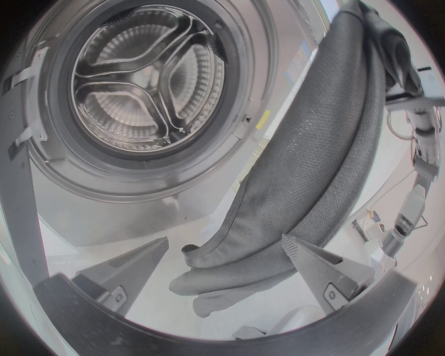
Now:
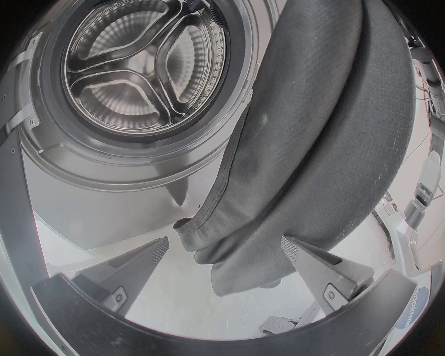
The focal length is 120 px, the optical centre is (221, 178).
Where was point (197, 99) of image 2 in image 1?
[195, 116]
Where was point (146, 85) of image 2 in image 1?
[148, 99]
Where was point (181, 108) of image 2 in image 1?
[179, 123]
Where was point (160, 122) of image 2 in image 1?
[158, 135]
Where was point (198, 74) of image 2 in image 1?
[200, 91]
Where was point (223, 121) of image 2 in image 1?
[214, 148]
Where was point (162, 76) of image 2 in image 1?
[164, 91]
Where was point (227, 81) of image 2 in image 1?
[221, 111]
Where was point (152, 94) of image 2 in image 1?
[152, 108]
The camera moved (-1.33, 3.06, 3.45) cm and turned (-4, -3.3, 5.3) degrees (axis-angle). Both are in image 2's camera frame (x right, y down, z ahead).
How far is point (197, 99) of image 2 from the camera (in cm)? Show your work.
Match in image 1: (195, 116)
Lens distortion: too large to triangulate
Estimated depth ≈ 43.7 cm
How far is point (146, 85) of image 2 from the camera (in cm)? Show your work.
Match in image 1: (148, 99)
Lens distortion: too large to triangulate
Estimated depth ≈ 28.9 cm
